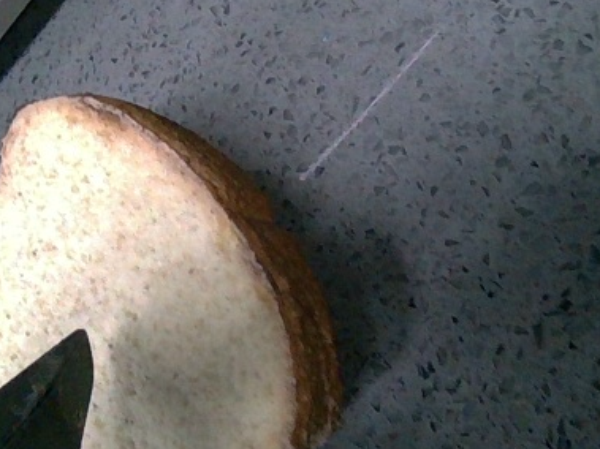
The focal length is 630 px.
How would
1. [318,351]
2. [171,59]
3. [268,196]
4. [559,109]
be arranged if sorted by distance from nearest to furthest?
1. [318,351]
2. [559,109]
3. [268,196]
4. [171,59]

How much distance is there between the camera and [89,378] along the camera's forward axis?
10.1cm

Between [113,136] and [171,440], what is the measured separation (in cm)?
5.4

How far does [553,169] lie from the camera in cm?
11.4

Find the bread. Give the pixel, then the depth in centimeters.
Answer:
(130, 296), 11.1 centimeters

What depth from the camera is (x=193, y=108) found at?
158mm

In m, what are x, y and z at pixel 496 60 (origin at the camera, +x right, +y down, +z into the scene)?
(0.038, -0.032, 0.122)

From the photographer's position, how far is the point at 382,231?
0.419ft

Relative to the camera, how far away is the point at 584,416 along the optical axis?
0.347ft

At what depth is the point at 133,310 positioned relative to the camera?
11.0 centimetres

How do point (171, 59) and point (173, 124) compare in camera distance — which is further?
point (171, 59)

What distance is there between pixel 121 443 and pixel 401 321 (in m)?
0.056

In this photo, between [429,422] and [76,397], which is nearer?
[76,397]

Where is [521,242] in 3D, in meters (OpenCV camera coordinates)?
(0.040, 0.003, 0.115)

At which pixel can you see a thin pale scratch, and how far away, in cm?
[366,111], 13.4 cm

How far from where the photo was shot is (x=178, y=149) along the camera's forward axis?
0.345 feet

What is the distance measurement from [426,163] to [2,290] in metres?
0.092

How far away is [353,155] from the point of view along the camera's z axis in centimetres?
13.4

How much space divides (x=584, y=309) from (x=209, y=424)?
0.065 metres
